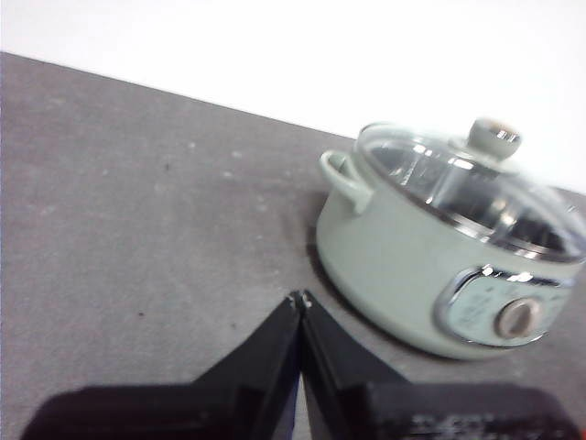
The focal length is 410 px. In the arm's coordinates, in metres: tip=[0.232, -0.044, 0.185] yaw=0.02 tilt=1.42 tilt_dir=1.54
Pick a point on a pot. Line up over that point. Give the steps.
Pot: at (439, 262)
Spot straight below the gripper: below the picture
Error right in the picture ~ 0.134 m
Error up in the picture ~ 0.163 m
Picture right, in the arm's axes = (cos(yaw), sin(yaw)) = (cos(0.02), sin(0.02)) = (1.000, 0.020)
Picture up, in the arm's axes = (-sin(yaw), cos(yaw)) = (-0.020, 1.000)
Move = error right * picture right + error up * picture up = 0.134 * (1.000, 0.020) + 0.163 * (-0.020, 1.000) = (0.131, 0.166) m
Goal = tip + move = (0.232, -0.044) + (0.131, 0.166) = (0.363, 0.122) m
Length of the move = sqrt(0.131**2 + 0.166**2) = 0.211 m
Lined up before moving (within 0.02 m)? 0.211 >= 0.02, so no
